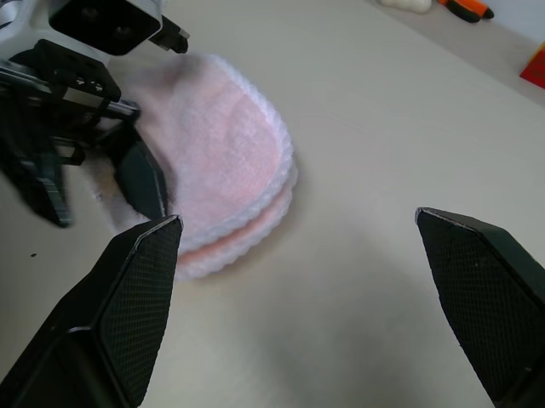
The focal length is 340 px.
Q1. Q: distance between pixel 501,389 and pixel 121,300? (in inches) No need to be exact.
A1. About 3 in.

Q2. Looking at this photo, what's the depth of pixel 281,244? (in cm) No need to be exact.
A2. About 22 cm.

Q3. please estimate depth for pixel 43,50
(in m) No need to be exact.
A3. About 0.16 m.

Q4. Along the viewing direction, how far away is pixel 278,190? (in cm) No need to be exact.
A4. About 21 cm.

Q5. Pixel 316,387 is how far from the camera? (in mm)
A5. About 176 mm.

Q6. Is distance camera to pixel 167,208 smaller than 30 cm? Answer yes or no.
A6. Yes.

